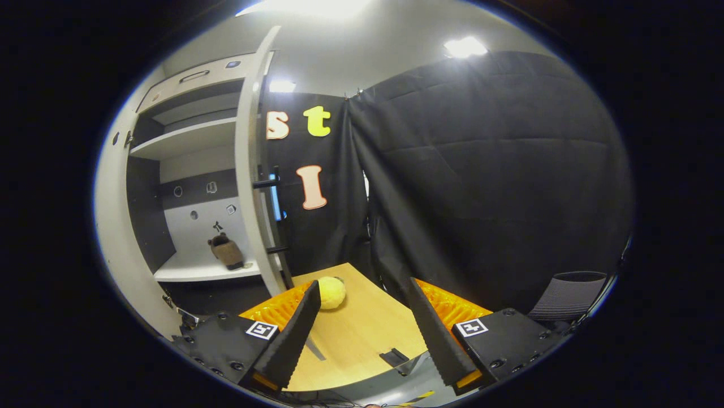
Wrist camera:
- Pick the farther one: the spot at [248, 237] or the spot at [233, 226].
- the spot at [233, 226]
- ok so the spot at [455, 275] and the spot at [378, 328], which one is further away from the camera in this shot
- the spot at [455, 275]
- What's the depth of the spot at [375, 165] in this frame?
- 1.119 metres
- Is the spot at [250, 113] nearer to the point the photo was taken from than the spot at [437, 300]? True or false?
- false
